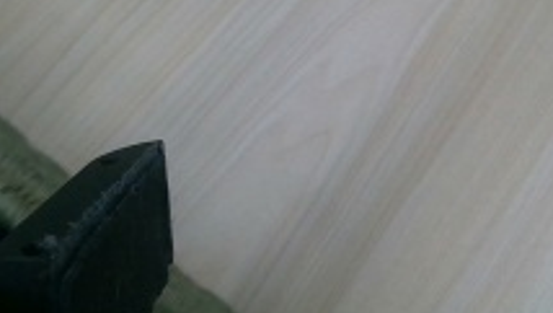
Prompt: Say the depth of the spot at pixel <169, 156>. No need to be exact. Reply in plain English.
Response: Depth: 27cm.

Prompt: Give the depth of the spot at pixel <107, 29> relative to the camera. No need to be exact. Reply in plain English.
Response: Around 30cm.

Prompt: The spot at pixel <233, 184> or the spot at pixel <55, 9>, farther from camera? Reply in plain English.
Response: I'd go with the spot at pixel <55, 9>.

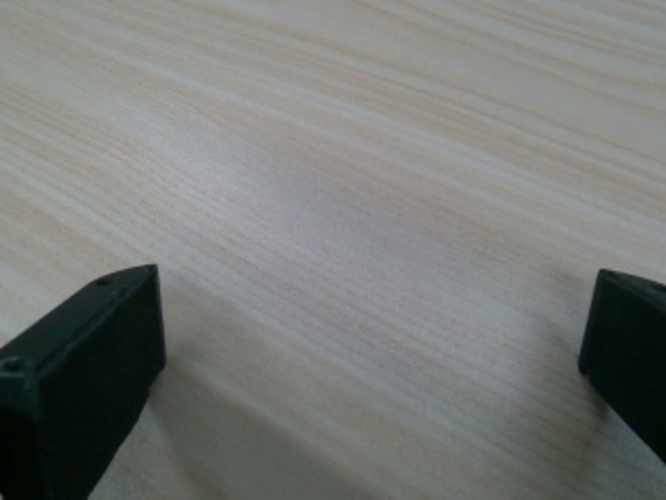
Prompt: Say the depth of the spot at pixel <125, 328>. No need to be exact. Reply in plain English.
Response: Depth: 6cm.

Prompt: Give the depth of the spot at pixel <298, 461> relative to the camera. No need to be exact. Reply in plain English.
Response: Around 9cm.

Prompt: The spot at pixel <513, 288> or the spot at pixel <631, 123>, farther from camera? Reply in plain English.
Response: I'd go with the spot at pixel <631, 123>.

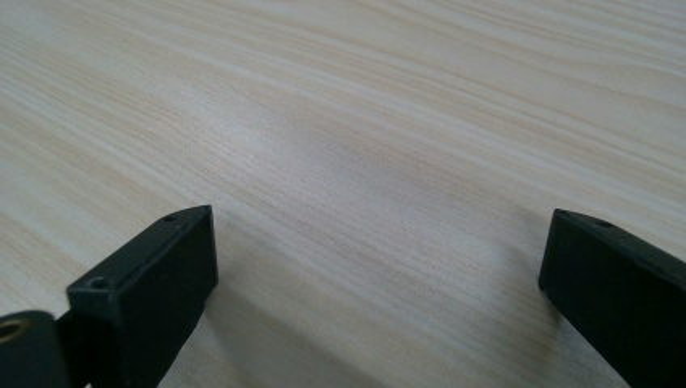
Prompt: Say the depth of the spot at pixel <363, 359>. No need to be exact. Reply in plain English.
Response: Depth: 9cm.

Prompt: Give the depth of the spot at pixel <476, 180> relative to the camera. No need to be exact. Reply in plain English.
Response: Around 11cm.

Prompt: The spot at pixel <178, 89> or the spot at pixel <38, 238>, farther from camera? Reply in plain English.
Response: I'd go with the spot at pixel <178, 89>.

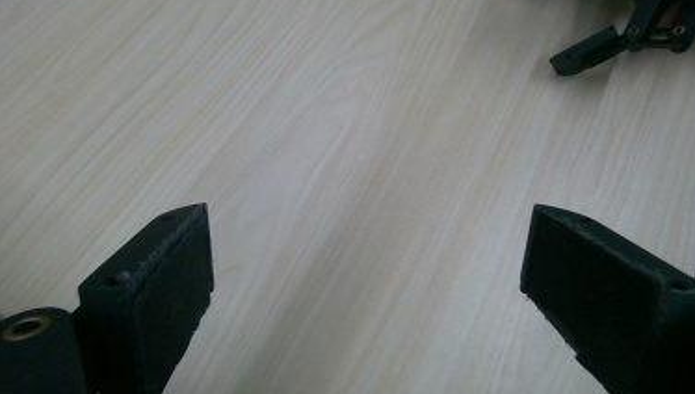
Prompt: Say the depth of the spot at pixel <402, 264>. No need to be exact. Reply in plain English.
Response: Depth: 24cm.

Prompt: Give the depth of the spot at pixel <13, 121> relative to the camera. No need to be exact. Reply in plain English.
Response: Around 26cm.

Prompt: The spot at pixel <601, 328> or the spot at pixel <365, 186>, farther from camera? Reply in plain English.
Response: I'd go with the spot at pixel <365, 186>.

